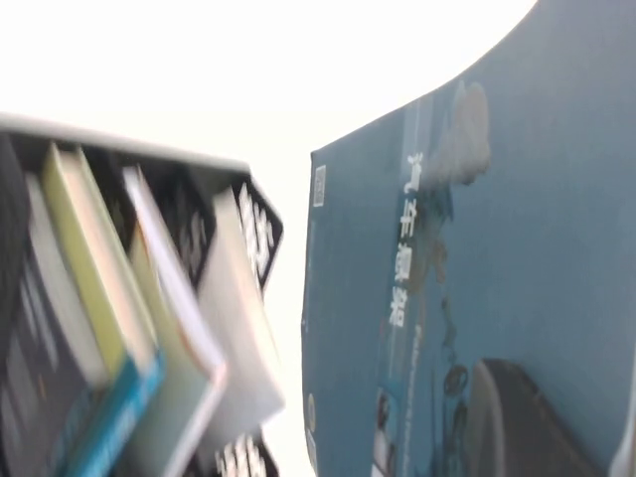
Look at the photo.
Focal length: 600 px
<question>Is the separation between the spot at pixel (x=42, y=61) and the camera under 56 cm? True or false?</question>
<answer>true</answer>
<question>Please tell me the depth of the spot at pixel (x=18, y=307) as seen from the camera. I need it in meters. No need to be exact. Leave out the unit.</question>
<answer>0.38</answer>
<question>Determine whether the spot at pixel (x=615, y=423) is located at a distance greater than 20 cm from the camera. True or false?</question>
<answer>false</answer>
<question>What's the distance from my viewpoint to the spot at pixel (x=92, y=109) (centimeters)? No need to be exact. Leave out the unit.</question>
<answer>45</answer>
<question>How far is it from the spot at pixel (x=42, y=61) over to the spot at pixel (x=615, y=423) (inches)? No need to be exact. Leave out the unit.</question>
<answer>17</answer>
